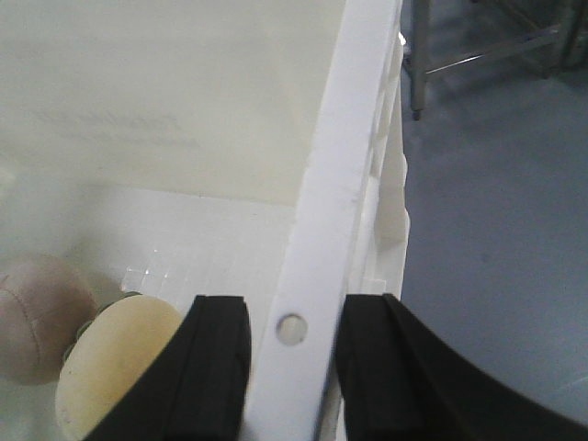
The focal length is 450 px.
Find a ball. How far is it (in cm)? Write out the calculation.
Pixel: (46, 299)
Edges: (48, 255), (48, 381)
Apparent span = 381 - 255 = 126 px
Real span ≈ 8.3 cm
Depth = focal length * real span / apparent span = 450 * 8.3 / 126 = 29.6 cm
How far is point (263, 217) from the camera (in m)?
0.363
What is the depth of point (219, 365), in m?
0.082
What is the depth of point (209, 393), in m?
0.075
